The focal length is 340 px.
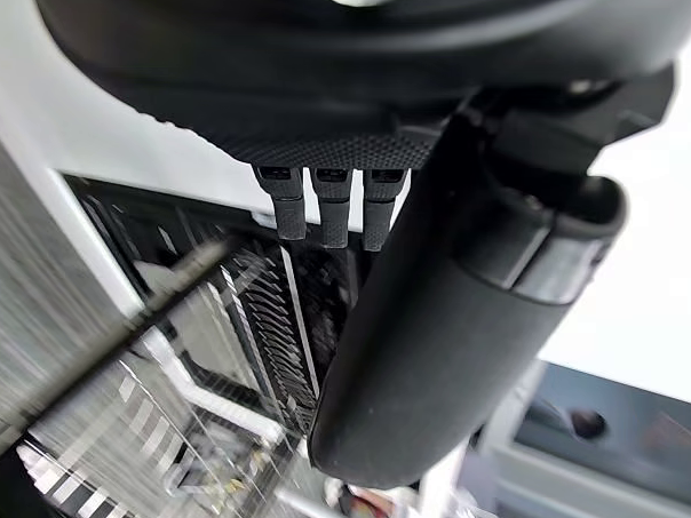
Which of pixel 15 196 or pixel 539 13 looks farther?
pixel 15 196

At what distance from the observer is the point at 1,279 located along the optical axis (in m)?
0.592

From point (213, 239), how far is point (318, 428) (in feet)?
1.396

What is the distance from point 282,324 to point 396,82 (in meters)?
0.493

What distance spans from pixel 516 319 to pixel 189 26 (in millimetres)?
51

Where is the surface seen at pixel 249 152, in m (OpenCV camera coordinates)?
(-0.024, -0.027, 0.091)

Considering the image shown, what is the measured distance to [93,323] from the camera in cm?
75.1

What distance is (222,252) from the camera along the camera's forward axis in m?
0.390

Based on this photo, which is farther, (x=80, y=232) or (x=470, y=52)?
(x=80, y=232)

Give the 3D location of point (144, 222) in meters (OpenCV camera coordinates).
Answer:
(-0.284, -0.051, 0.499)

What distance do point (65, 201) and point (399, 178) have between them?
0.638 metres

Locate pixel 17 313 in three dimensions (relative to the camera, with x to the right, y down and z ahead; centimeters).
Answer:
(-58.9, 9.9, 62.5)

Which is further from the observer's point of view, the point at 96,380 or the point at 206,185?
the point at 206,185

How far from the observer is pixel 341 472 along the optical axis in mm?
64

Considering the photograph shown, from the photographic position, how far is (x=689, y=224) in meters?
0.265

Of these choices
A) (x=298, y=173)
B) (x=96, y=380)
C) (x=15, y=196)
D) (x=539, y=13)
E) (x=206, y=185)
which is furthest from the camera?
(x=15, y=196)

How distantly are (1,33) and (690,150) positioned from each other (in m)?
0.665

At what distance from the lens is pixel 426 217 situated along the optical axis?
43 millimetres

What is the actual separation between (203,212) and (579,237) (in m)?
0.440

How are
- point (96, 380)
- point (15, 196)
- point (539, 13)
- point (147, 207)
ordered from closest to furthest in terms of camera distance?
1. point (539, 13)
2. point (96, 380)
3. point (147, 207)
4. point (15, 196)

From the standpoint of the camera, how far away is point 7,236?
0.581 m

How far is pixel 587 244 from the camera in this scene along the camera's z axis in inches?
1.55

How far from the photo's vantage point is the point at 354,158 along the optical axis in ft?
0.297
